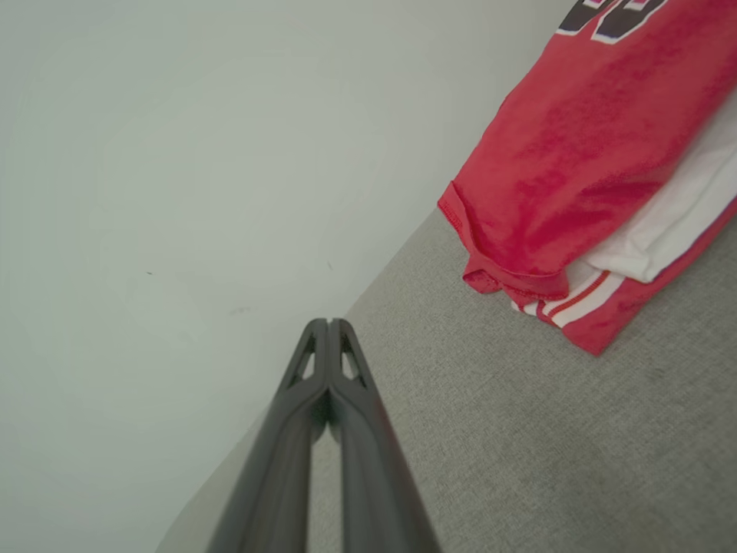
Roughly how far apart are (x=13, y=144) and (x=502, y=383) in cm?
46.6

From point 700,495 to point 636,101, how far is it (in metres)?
0.144

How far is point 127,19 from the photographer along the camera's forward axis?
32.1cm

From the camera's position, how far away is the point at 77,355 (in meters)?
0.400

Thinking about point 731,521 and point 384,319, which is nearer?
point 731,521

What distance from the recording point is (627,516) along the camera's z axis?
139 millimetres

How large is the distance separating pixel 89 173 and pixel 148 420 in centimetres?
30.0

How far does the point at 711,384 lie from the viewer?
14.1cm

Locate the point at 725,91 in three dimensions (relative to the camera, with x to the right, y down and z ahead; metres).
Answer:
(0.122, -0.063, 0.134)

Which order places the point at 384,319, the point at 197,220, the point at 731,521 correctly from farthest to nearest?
the point at 197,220
the point at 384,319
the point at 731,521

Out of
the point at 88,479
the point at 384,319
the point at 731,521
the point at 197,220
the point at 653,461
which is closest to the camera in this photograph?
the point at 731,521

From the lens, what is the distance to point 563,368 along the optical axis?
18.3cm

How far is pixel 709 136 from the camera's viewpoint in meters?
0.149

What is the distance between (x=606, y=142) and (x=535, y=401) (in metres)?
0.119

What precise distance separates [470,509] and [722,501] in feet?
0.322

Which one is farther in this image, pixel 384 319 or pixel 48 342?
pixel 48 342

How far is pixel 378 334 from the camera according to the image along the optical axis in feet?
1.055

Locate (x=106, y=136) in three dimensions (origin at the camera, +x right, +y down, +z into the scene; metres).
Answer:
(-0.254, -0.136, 0.344)

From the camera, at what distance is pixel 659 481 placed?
0.138 metres

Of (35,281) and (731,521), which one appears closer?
(731,521)

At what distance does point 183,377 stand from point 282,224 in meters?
0.223

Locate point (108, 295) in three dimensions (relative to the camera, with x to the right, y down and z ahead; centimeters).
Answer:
(-28.2, 2.1, 38.7)

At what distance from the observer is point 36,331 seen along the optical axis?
382mm
